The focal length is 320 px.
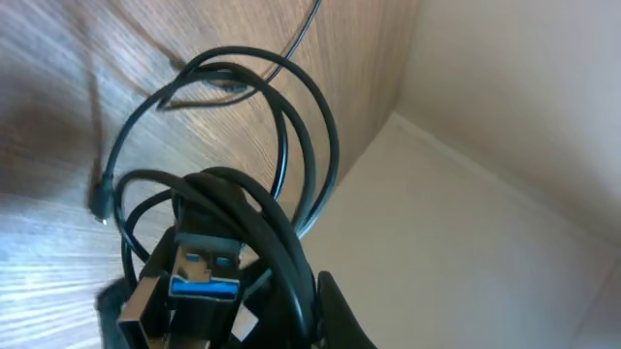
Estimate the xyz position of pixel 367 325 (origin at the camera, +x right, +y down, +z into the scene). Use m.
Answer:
(0.138, 0.367, 0.767)

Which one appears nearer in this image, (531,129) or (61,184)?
(61,184)

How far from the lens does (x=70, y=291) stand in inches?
9.39

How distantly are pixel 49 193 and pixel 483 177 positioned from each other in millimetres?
872

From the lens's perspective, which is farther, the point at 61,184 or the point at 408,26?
the point at 408,26

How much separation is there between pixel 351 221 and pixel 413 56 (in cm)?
42.7

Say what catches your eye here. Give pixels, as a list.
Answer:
- USB plug [199,283]

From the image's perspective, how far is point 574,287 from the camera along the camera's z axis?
2.362ft

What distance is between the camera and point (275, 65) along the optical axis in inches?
11.03

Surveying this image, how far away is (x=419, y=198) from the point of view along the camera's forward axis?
823 mm

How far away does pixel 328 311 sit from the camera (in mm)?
67

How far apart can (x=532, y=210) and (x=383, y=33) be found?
62.2cm

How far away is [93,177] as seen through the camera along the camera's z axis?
0.195 meters

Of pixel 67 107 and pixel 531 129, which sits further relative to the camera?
pixel 531 129

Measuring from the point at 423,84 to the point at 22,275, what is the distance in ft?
2.349

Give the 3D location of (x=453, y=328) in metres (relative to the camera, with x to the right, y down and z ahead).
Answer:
(0.336, 0.360, 0.735)

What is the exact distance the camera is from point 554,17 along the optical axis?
1.320 ft

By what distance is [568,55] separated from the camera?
434 mm
